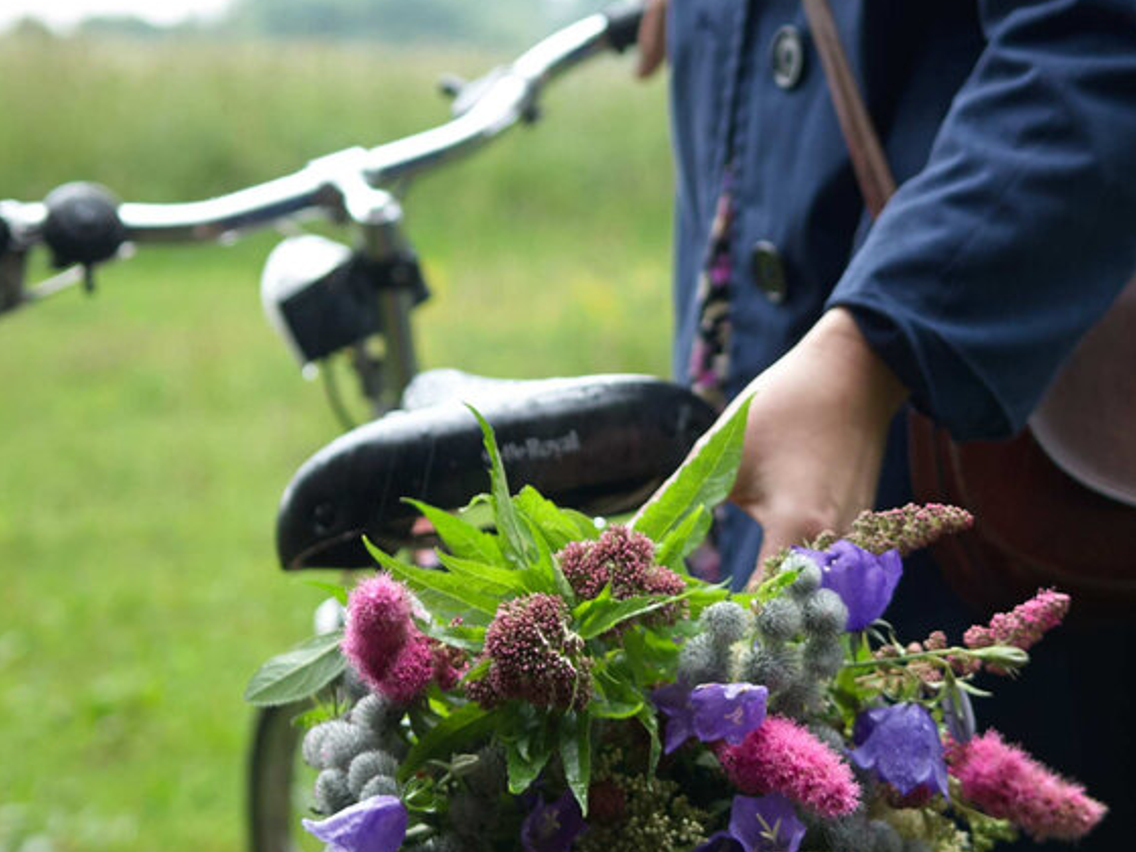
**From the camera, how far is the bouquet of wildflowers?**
104.6 centimetres

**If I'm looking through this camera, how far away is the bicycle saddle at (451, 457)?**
122.2 centimetres

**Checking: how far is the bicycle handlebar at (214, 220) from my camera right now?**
159.7 centimetres

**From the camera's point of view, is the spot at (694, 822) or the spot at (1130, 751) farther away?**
the spot at (1130, 751)

